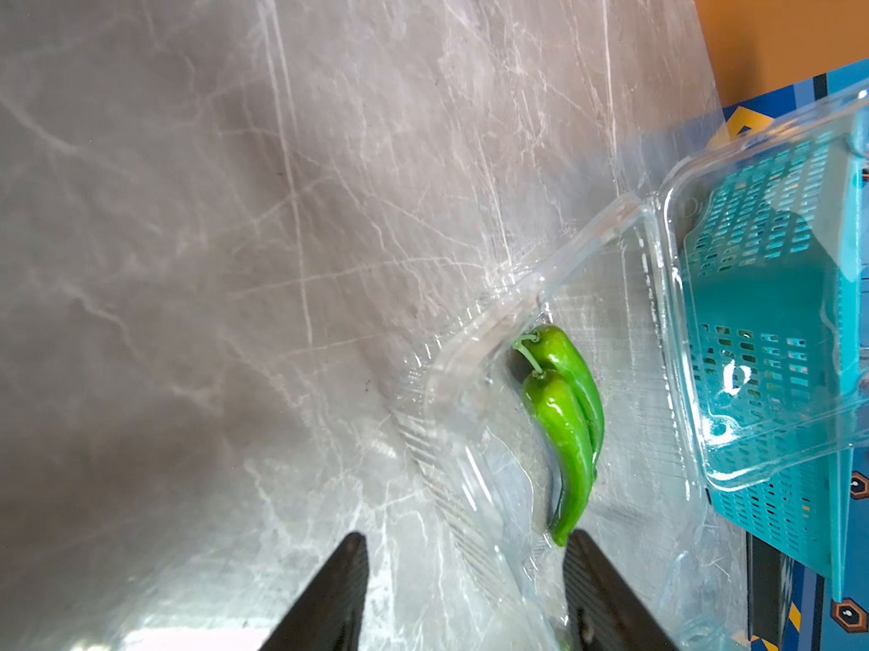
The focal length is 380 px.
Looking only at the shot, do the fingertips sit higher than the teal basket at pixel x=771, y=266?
no
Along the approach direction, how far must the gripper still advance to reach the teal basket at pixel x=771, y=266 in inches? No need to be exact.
7 in
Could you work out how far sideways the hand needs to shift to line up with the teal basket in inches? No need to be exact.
right: 7 in
